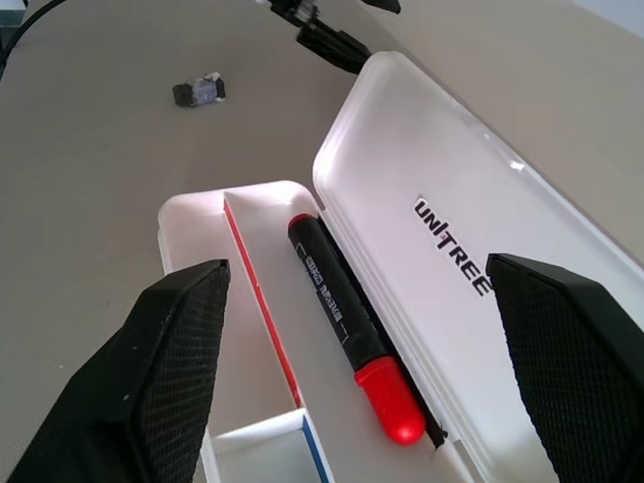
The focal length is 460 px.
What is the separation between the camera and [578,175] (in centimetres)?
35.9

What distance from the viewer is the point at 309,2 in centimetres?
32.6

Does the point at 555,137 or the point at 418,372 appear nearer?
the point at 418,372

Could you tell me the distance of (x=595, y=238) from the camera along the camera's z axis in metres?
0.146

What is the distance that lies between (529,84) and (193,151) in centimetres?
35.3

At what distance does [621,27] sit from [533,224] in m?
0.668

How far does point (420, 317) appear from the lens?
20.5 cm

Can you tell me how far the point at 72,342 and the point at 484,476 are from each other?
0.599 feet

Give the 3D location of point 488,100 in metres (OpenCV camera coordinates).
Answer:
(0.158, -0.133, 0.431)

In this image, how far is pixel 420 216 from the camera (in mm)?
208

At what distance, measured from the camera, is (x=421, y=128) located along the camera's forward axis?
0.688 feet

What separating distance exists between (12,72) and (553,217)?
0.414 metres

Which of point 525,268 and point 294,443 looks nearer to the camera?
point 525,268

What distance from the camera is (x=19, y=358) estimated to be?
0.662ft

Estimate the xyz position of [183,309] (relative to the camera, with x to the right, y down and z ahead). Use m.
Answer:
(-0.022, 0.011, 0.074)

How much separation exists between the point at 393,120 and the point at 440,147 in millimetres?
37

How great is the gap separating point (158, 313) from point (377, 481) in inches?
5.53

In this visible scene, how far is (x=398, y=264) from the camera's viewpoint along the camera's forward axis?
0.717 ft

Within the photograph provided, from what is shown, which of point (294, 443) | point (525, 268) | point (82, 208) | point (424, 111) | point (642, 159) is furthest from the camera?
point (642, 159)

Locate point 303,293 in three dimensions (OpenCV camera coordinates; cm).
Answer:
(-0.9, 2.7, 23.8)

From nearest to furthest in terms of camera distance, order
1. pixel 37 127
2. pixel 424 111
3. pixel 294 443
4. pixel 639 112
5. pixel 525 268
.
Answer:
1. pixel 525 268
2. pixel 294 443
3. pixel 424 111
4. pixel 37 127
5. pixel 639 112

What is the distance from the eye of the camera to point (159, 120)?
0.338 meters
